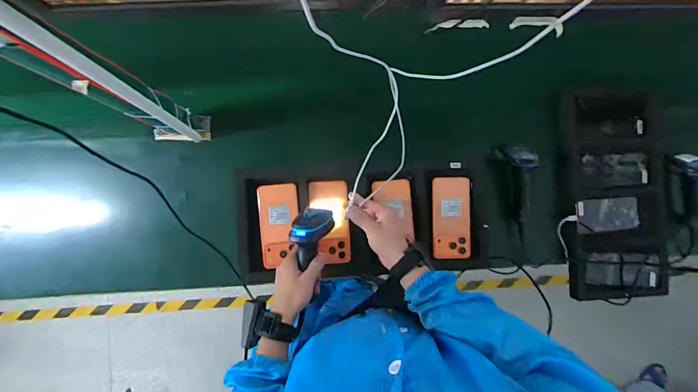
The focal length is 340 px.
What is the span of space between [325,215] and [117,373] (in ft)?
4.667

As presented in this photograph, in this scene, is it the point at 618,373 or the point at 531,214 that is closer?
the point at 531,214

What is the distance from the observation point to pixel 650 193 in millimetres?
740

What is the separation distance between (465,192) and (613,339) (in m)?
1.476

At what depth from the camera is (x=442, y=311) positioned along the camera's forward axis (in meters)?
0.472

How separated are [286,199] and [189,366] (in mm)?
1247

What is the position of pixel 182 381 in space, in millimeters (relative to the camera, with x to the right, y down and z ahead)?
(-724, 808, 1460)

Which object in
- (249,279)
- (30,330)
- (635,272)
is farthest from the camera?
(30,330)

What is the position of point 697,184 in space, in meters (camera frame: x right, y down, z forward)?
(0.746, -0.025, 0.718)

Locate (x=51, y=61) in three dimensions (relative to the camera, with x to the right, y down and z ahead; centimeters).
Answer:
(-34.6, -15.7, 39.1)

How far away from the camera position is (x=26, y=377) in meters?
1.432

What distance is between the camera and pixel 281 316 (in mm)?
496

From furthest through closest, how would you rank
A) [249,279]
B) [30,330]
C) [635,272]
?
[30,330] > [635,272] > [249,279]

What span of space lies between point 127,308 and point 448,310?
60.42 inches

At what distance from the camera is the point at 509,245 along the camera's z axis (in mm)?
793

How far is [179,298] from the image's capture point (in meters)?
1.466

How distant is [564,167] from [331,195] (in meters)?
0.528

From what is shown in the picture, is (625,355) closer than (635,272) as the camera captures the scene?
No

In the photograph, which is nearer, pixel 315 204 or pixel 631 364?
pixel 315 204

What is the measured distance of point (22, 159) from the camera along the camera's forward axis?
0.780m

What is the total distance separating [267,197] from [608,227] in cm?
74.6

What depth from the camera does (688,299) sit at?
1322 mm

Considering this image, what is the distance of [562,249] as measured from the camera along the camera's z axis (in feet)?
2.451
